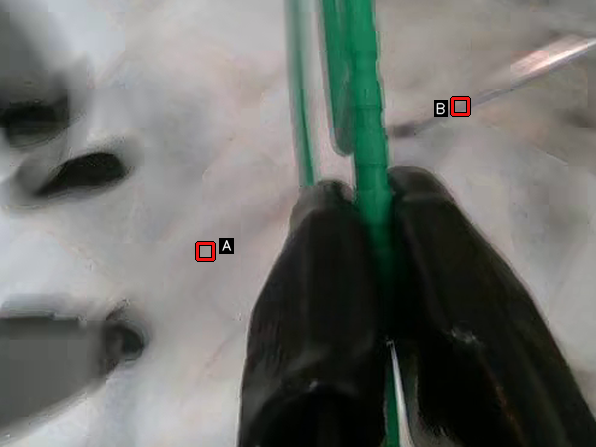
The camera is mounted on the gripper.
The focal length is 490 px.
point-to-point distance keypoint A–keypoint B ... 0.498 metres
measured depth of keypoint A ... 0.823 metres
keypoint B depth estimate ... 0.828 metres
